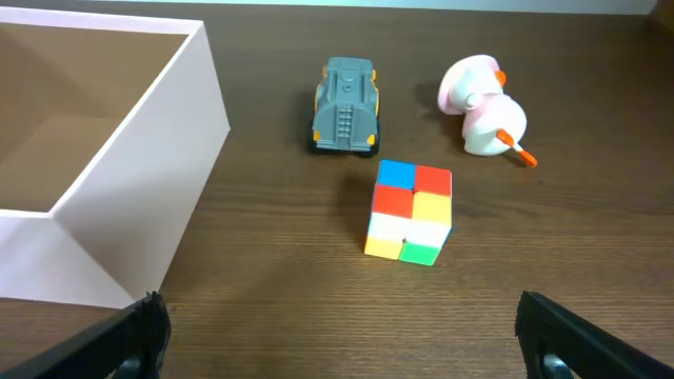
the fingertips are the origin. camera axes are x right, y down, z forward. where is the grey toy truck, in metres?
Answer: (0.009, -0.081, 0.180)
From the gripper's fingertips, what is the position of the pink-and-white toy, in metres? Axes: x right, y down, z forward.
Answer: (0.129, -0.122, 0.224)
